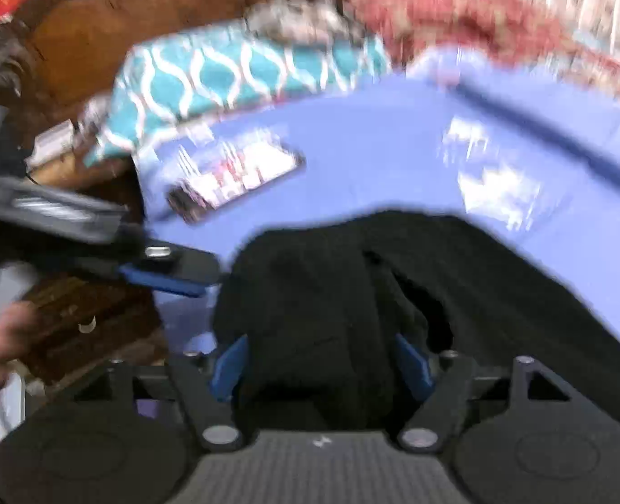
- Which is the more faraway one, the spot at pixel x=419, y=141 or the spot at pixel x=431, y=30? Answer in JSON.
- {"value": "spot at pixel x=431, y=30"}
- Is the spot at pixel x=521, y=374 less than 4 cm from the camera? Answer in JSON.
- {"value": false}
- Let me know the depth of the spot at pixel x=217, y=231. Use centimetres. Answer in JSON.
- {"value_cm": 32.8}
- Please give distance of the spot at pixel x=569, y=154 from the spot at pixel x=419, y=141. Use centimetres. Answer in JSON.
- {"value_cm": 26.0}
